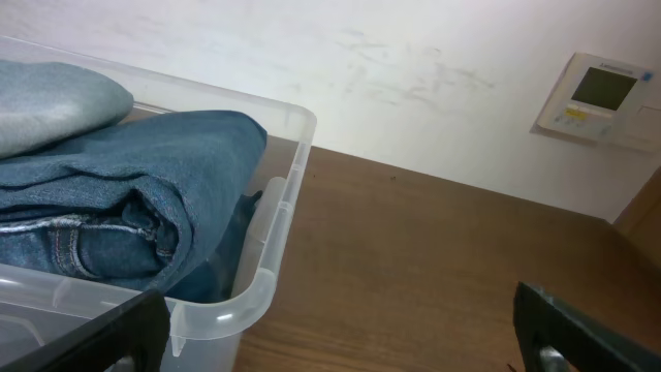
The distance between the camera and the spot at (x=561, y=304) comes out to eight centimetres.
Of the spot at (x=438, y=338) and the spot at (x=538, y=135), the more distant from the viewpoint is the spot at (x=538, y=135).
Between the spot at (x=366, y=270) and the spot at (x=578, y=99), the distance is forty-eight centimetres.
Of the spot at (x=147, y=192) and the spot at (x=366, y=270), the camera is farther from the spot at (x=366, y=270).
